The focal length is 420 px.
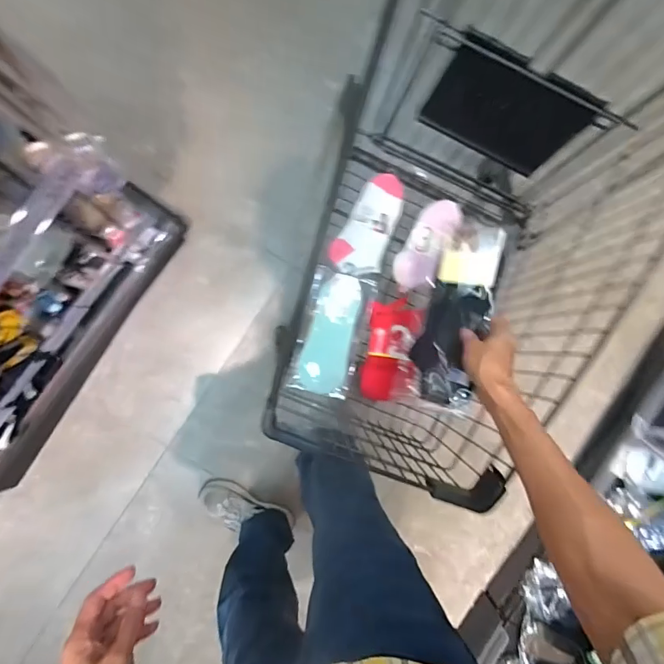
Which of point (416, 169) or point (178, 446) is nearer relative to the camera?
point (416, 169)

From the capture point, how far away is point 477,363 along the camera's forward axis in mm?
495

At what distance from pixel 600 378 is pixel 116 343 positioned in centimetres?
143.9

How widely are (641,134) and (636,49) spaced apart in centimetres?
79.0

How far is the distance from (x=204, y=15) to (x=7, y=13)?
1.507 ft

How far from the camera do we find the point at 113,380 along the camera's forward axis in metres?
1.147

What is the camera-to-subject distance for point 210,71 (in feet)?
3.923

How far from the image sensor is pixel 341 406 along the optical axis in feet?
2.497

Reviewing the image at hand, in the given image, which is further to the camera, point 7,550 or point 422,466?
point 7,550

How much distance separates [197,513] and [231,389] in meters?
0.386

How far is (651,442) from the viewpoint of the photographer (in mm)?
1154

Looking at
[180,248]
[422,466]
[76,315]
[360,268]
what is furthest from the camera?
[180,248]

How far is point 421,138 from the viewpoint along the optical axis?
30.55 inches

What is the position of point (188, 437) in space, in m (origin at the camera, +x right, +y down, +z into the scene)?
(-0.406, 0.297, 1.200)

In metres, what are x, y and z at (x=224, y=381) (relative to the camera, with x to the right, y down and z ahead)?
(-0.306, 0.139, 1.203)

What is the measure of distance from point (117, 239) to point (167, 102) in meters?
0.496

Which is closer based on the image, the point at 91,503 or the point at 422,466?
the point at 422,466

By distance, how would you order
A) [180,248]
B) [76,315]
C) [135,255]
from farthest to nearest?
1. [180,248]
2. [135,255]
3. [76,315]

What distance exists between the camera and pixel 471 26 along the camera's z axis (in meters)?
0.535

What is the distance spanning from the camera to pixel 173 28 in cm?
112.2

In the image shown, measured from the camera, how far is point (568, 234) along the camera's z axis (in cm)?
68.1

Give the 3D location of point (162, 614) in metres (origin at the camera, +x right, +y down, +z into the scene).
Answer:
(-0.474, 0.791, 1.189)

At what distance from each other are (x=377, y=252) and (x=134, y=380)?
79.1cm
